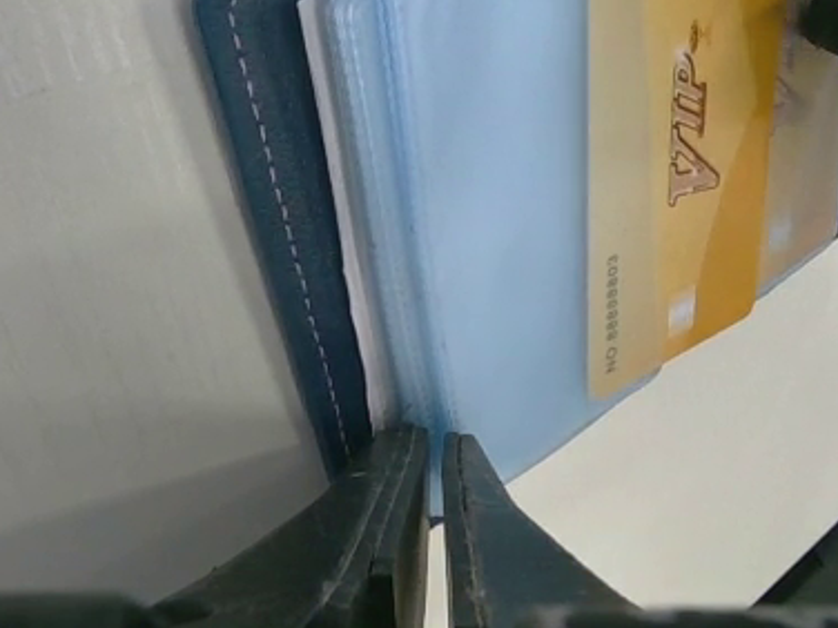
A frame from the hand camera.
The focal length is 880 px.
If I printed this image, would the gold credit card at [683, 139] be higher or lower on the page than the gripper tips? Higher
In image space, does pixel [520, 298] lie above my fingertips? Yes
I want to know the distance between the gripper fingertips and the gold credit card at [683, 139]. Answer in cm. About 7.5 cm
